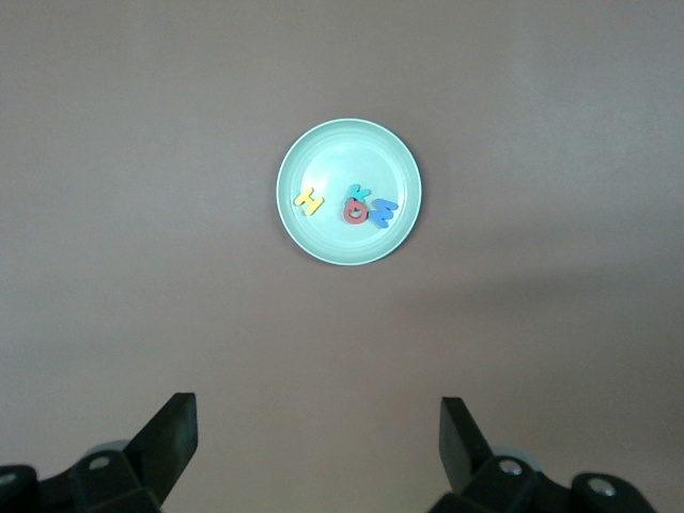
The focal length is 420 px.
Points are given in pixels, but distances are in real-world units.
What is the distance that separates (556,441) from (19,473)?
27.87 inches

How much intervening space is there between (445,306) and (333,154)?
0.273 m

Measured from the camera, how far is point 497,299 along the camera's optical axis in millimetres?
608

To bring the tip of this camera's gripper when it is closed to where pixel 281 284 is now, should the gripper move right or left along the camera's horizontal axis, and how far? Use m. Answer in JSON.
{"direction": "left", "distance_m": 0.084}

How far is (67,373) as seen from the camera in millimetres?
645

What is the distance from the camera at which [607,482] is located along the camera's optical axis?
9.6 centimetres

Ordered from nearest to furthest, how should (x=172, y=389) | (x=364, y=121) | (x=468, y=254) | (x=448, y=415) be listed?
(x=448, y=415) → (x=364, y=121) → (x=468, y=254) → (x=172, y=389)

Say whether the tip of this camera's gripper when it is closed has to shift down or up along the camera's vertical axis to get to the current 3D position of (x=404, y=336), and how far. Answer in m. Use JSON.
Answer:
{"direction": "down", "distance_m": 0.050}

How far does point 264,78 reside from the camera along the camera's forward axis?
0.576 metres

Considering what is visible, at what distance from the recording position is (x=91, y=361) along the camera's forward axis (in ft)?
2.103

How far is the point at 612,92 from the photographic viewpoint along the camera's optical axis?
56.3cm

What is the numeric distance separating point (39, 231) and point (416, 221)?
1.842 feet

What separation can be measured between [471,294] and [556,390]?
0.656ft

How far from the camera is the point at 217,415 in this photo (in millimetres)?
647

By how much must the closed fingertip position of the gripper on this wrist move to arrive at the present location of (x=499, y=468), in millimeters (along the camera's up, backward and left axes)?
(10, 60, -49)

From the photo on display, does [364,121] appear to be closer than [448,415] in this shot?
No

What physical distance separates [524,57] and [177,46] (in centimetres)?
47.9

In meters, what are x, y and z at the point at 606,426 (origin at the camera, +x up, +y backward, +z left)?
(-0.254, -0.628, -0.399)

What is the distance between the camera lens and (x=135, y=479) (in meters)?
0.098

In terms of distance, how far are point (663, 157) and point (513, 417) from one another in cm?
43.1

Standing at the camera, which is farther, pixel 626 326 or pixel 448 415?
pixel 626 326

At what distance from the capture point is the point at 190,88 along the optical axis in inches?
22.87

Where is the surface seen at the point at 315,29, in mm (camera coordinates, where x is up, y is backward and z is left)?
(318, -565, 41)

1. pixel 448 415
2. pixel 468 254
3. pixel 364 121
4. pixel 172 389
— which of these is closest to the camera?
pixel 448 415

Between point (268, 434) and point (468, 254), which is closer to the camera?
point (468, 254)

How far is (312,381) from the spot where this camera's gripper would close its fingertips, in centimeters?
48.7

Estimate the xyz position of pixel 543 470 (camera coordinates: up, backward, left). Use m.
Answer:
(-0.327, -0.640, -0.309)
